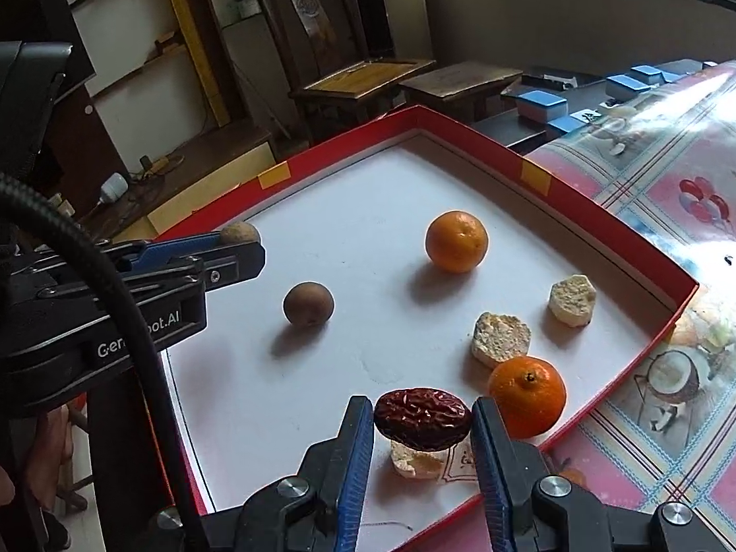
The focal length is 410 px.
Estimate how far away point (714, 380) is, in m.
0.169
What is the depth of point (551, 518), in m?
0.070
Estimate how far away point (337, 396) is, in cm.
19.0
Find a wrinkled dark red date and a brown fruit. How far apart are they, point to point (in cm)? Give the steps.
Wrinkled dark red date: at (428, 421), depth ≈ 11.3 cm
Brown fruit: at (306, 305), depth ≈ 20.2 cm
Difference in the image plane ≈ 6.8 cm
Depth difference = 20.2 - 11.3 = 8.9 cm
Distance = √(difference in the image plane² + depth difference²) = √(6.8² + 8.9²) = 11.2 cm
